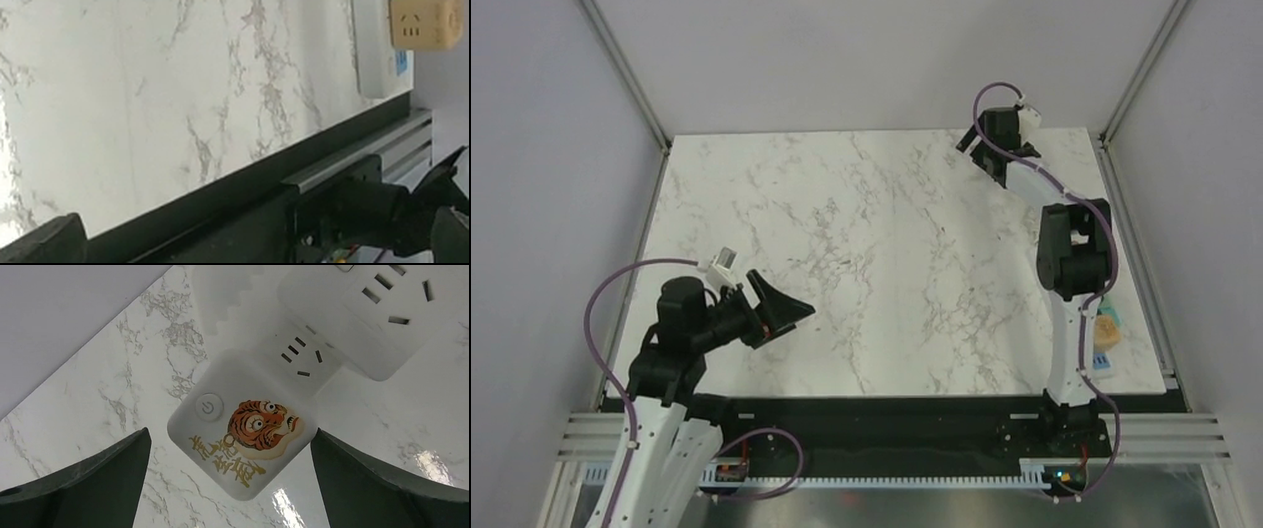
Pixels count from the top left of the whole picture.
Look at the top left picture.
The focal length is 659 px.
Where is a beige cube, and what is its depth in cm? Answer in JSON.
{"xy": [424, 19], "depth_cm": 64.2}
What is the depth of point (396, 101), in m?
0.821
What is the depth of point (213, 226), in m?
0.482
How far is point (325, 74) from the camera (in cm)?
61.3
